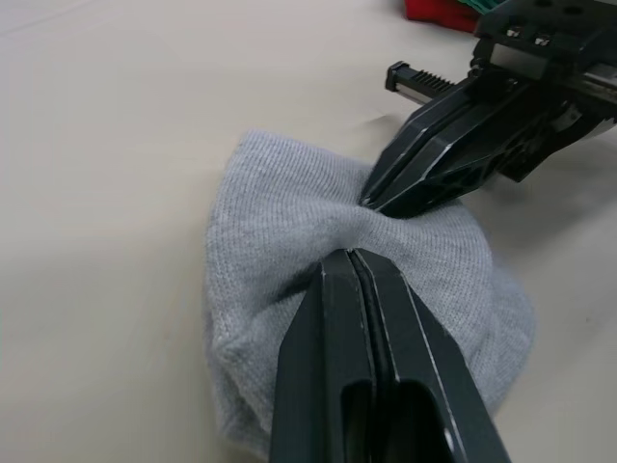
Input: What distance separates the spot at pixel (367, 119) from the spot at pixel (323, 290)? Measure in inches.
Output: 5.7 inches
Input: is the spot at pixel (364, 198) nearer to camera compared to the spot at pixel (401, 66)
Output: yes
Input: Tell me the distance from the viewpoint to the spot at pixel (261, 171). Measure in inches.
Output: 4.0 inches
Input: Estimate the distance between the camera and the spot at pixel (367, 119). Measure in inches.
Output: 7.6 inches
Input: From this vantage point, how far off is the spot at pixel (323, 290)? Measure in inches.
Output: 2.8 inches
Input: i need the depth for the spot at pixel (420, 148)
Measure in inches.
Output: 4.9 inches
